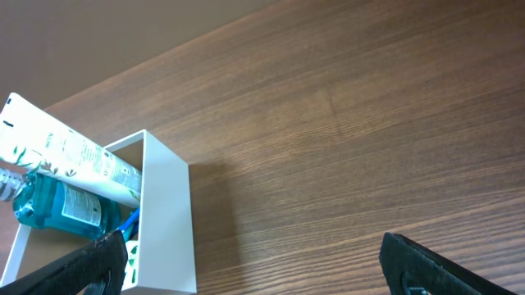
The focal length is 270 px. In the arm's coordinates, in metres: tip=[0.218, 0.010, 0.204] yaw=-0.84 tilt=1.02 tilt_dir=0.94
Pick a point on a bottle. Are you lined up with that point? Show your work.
Bottle: at (55, 205)
Spot straight below the gripper: (329, 288)
Gap right in the image: about -0.297 m
Gap up in the image: about 0.084 m
Image right, in the arm's axes = (cos(yaw), sin(yaw)) = (cos(-0.84), sin(-0.84)) = (0.667, -0.745)
Image up, in the arm's axes = (-sin(yaw), cos(yaw)) = (0.745, 0.667)
Move = gap right * image right + gap up * image up = -0.297 * (0.667, -0.745) + 0.084 * (0.745, 0.667) = (-0.136, 0.277) m
Target = tip + move = (0.218, 0.010) + (-0.136, 0.277) = (0.082, 0.287) m
Length of the move = sqrt((-0.136)^2 + 0.277^2) = 0.309 m
Lined up (within 0.02 m)? 0.309 >= 0.02, so no
